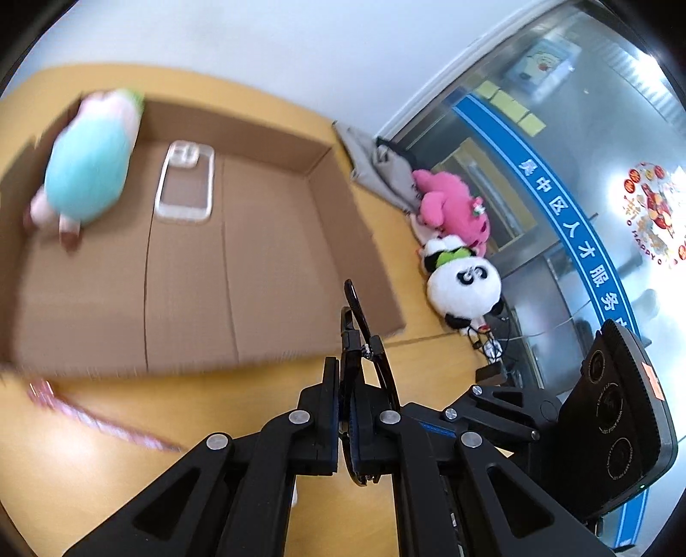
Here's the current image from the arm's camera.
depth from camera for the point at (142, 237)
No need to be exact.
9 inches
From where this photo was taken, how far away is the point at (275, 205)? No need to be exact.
15 inches
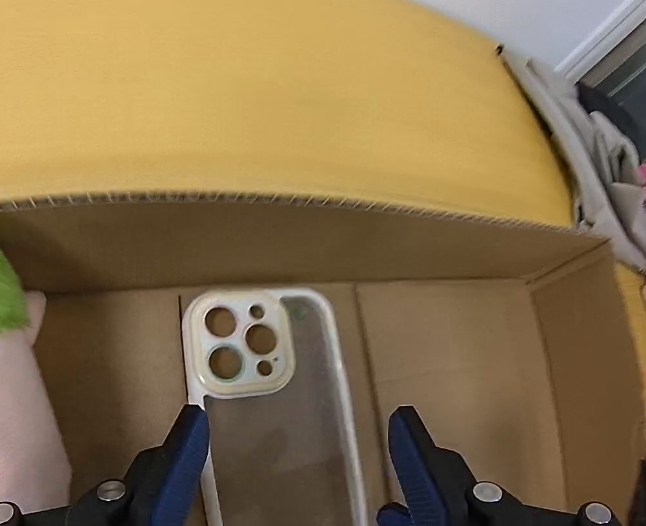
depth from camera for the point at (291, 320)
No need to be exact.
8 inches
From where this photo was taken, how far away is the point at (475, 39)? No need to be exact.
21 inches
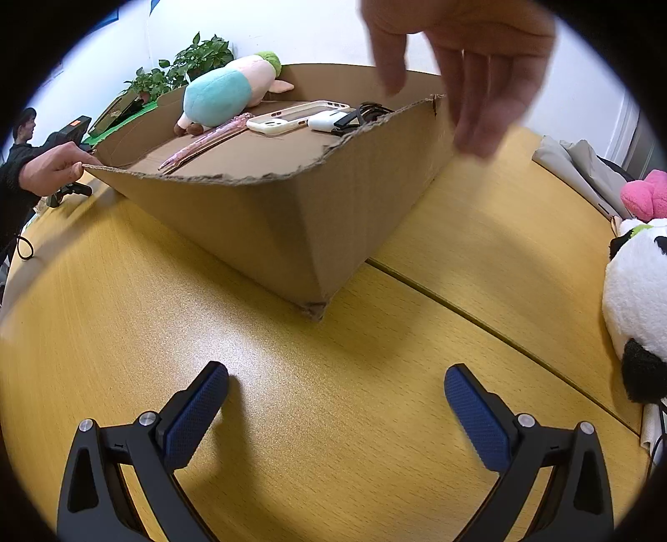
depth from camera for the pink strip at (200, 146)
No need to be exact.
9 inches
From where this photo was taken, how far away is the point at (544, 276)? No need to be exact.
5 inches
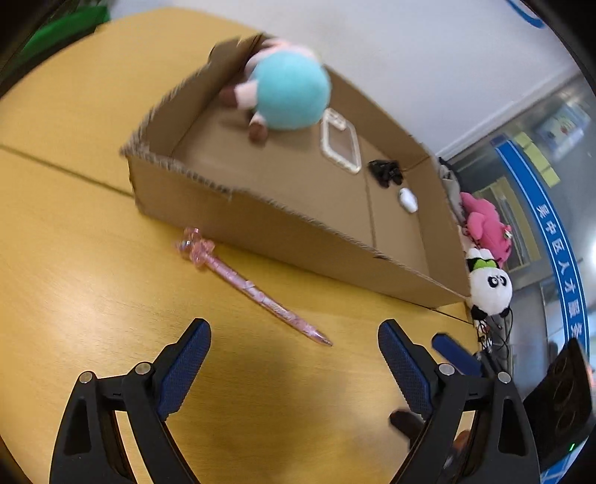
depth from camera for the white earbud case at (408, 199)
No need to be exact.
16 inches
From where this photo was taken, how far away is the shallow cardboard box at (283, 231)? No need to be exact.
6 inches
